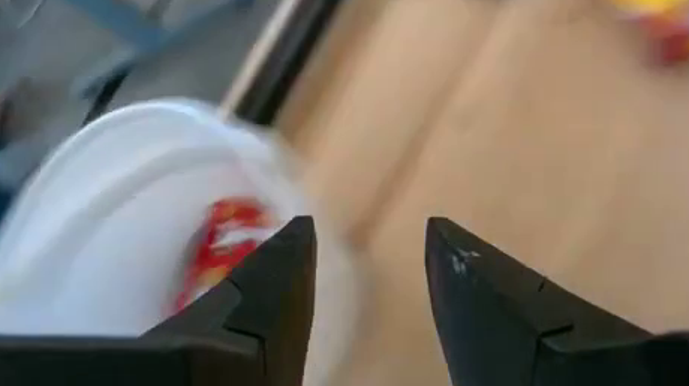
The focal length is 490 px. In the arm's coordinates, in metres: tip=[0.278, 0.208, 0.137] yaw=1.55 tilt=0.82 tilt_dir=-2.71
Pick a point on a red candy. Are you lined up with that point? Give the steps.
Red candy: pixel (223, 244)
Where the gripper would land if it went straight down: (482, 297)
Offset right in the picture ≈ -0.126 m
Offset up in the picture ≈ 0.029 m
Picture right, in the arm's axes = (cos(yaw), sin(yaw)) = (cos(1.55), sin(1.55)) = (0.021, 1.000)
Picture up, in the arm's axes = (-sin(yaw), cos(yaw)) = (-1.000, 0.021)
Move = offset right · picture right + offset up · picture up = -0.126 · (0.021, 1.000) + 0.029 · (-1.000, 0.021) = (-0.032, -0.125) m
Target = tip + move = (0.278, 0.208) + (-0.032, -0.125) = (0.246, 0.083) m
Distance to move = √((-0.032)² + (-0.125)²) = 0.129 m
Lined up (within 0.02 m)? 0.129 ≥ 0.02, so no
